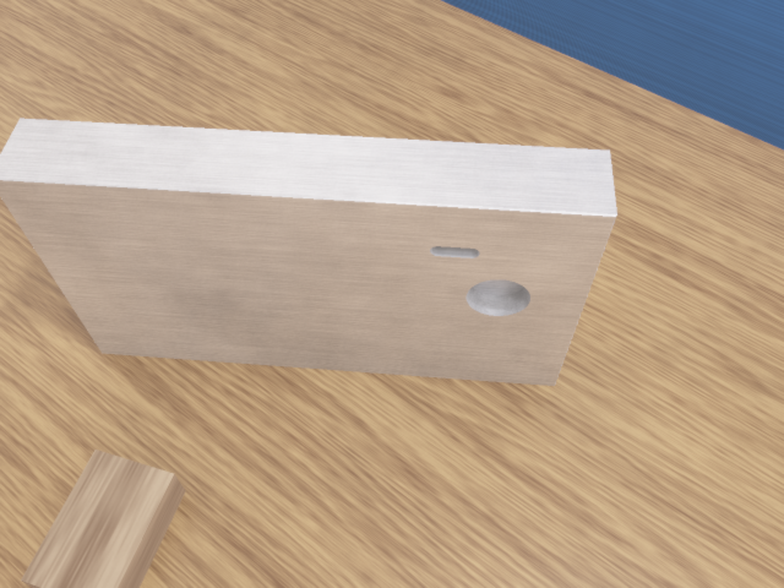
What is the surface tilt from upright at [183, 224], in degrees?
0 degrees.
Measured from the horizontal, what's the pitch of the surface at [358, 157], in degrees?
0 degrees.
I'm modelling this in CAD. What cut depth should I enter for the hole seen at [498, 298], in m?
0.010 metres.
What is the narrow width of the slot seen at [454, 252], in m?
0.006 metres.
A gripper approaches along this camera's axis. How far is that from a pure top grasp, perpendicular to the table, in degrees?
35 degrees.
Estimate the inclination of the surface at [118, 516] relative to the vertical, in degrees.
90 degrees.
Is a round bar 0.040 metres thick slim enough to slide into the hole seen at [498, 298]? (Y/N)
N.
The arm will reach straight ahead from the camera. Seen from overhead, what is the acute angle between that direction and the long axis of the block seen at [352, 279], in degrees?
84 degrees.
